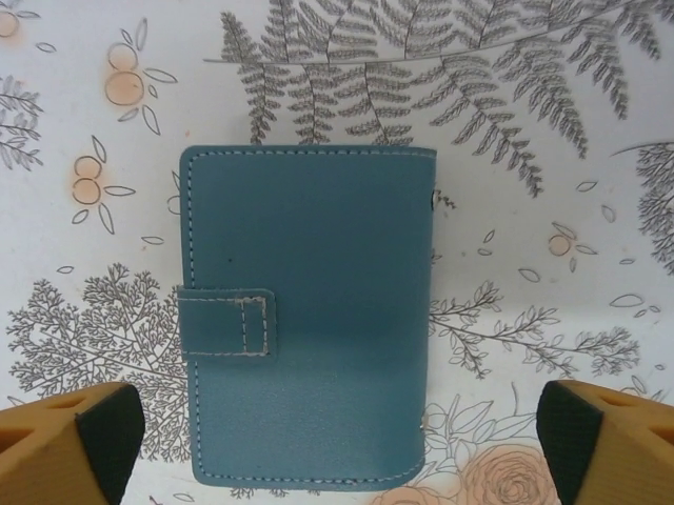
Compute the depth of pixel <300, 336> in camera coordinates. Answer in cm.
12.2 centimeters
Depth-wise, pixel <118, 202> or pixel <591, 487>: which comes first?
Pixel <591, 487>
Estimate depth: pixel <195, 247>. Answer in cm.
12.0 centimeters
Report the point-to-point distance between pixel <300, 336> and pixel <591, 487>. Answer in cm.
7.6 centimeters
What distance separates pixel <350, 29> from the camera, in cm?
13.5 centimeters
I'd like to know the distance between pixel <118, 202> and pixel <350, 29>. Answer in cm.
9.7 centimeters
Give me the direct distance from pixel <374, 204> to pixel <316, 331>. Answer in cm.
4.1 centimeters
